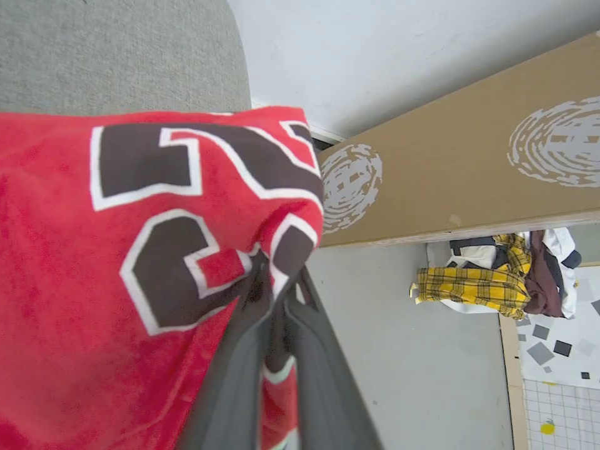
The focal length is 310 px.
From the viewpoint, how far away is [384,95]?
602 millimetres

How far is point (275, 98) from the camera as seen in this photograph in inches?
22.73

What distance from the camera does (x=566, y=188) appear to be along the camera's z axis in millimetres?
430

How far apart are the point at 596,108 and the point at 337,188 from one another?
437 mm

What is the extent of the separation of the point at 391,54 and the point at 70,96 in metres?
0.476

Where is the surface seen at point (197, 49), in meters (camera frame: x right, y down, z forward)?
(-0.074, -0.128, 0.216)

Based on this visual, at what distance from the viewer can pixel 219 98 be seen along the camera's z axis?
0.222 metres

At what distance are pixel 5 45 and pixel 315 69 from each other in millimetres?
447

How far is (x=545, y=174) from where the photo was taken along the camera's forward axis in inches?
17.54

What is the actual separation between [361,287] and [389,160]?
1.190 feet

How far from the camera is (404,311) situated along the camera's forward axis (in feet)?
3.080

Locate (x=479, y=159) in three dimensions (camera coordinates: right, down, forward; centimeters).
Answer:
(28.8, -10.6, 51.2)

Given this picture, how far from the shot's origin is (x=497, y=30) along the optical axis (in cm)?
45.1

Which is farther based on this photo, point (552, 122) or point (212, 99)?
point (552, 122)

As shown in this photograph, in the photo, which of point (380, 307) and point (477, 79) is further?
point (380, 307)

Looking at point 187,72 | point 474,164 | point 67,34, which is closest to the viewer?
point 67,34

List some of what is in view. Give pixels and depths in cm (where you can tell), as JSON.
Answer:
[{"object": "garment", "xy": [36, 249]}, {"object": "brown cardboard panel", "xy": [505, 150], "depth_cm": 48.5}, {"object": "patterned floor mat", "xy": [599, 324]}]

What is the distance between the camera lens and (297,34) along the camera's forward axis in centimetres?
43.2
